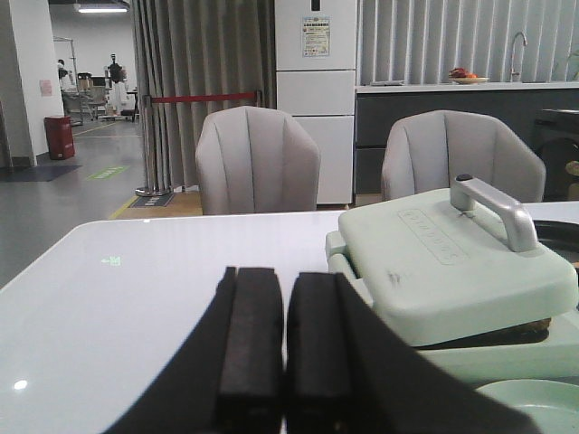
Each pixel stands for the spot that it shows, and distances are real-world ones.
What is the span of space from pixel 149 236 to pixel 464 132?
104.3 centimetres

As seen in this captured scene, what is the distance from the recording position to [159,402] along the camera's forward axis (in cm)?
6.5

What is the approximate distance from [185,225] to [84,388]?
45.7 cm

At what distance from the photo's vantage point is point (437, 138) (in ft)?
4.65

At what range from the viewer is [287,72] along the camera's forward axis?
3.20 metres

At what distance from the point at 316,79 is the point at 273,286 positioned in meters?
3.22

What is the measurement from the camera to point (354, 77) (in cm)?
317.2

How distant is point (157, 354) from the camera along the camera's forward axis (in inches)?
18.35

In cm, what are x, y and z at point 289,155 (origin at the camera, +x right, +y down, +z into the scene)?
(-0.1, -16.2, 175.6)

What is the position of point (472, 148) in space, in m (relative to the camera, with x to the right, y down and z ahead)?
(0.571, -0.150, 1.395)

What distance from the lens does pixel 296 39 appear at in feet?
10.30

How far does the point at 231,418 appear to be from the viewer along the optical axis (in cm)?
7.1

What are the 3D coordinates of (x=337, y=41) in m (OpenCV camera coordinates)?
(0.334, -1.094, 3.127)

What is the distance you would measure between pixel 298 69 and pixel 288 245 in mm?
2634

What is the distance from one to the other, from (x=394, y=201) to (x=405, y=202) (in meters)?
0.02

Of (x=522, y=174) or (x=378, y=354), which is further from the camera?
(x=522, y=174)

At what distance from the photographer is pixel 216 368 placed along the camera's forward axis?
0.241 feet

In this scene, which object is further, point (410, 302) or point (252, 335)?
point (410, 302)

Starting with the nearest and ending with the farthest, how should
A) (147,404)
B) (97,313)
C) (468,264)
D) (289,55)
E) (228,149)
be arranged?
(147,404) < (468,264) < (97,313) < (228,149) < (289,55)

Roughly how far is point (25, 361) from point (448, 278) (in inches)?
16.92

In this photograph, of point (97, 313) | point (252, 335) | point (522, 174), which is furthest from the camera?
point (522, 174)

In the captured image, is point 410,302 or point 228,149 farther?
point 228,149

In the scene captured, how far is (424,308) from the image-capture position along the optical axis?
362mm
